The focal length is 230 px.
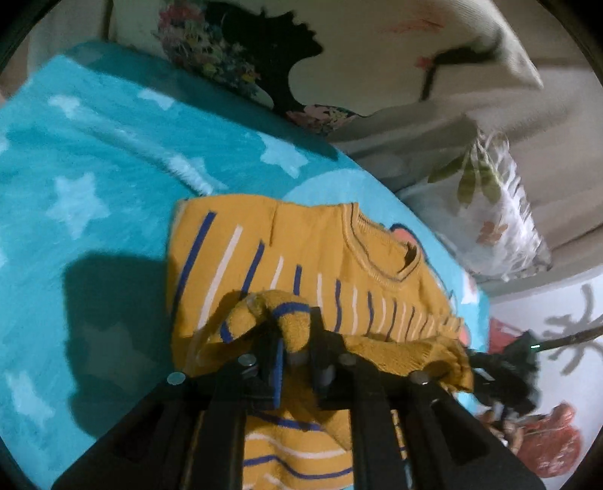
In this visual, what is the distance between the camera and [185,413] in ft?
0.16

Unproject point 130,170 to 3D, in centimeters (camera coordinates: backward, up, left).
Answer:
(-13.7, 5.9, 13.2)

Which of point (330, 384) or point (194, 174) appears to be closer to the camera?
point (330, 384)

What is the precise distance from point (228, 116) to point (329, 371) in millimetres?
233

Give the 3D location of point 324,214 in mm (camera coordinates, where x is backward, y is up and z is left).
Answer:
(-219, 29, -22)

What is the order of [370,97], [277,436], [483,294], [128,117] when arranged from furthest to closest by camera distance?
[483,294], [370,97], [128,117], [277,436]

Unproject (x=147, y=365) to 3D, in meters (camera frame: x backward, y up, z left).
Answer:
(-0.114, -0.080, 0.103)

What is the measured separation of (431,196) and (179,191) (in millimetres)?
348

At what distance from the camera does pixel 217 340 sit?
0.11 metres

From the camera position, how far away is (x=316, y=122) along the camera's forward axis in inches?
9.51

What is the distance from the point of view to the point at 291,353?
8.9 cm

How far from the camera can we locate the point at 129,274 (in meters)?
0.12

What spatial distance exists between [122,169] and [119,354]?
5.30 inches

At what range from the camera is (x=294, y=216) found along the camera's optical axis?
0.624 feet

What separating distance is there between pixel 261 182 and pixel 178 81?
150 mm

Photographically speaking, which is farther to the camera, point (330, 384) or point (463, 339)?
point (463, 339)

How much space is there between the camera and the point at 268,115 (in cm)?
22.7

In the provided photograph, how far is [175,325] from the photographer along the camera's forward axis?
0.404 feet

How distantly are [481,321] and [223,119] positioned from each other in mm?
762

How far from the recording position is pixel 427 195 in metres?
0.33

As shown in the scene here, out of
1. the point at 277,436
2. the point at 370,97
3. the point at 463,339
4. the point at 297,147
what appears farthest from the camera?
the point at 463,339

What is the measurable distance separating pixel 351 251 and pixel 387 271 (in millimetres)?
66
